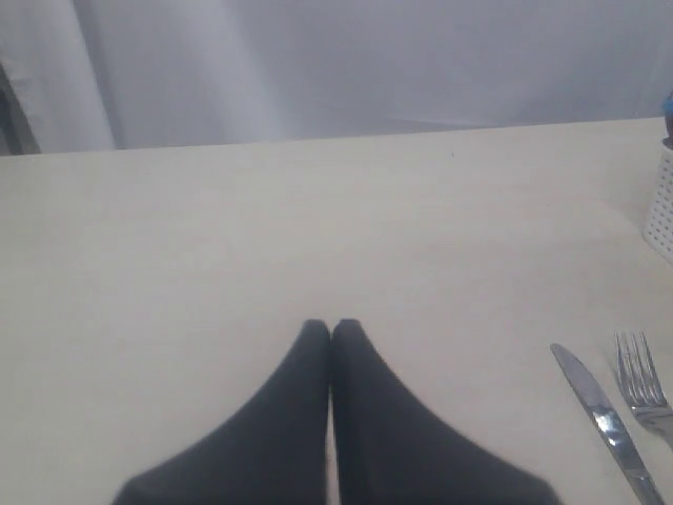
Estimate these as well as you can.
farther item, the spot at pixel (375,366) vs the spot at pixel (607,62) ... spot at pixel (607,62)
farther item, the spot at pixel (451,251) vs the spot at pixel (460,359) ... spot at pixel (451,251)
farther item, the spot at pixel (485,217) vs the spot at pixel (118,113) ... spot at pixel (118,113)
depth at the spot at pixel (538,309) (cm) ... 39.7
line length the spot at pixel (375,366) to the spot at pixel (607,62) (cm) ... 86.9
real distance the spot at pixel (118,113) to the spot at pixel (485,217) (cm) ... 53.9
